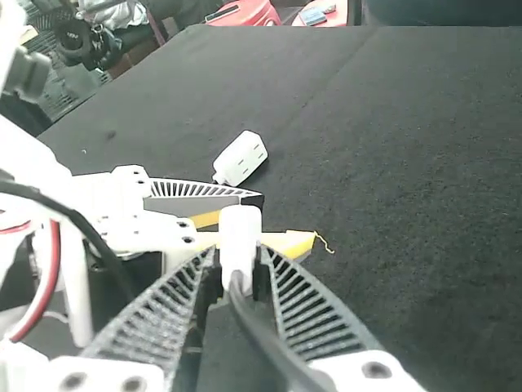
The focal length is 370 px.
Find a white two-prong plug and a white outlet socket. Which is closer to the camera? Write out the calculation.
White two-prong plug: at (241, 226), depth ≈ 12.3 cm
White outlet socket: at (242, 158), depth ≈ 33.6 cm
Compare the depths: 12.3 < 33.6
Answer: white two-prong plug
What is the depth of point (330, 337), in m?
0.085
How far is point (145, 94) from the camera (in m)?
0.525
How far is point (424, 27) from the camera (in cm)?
39.2
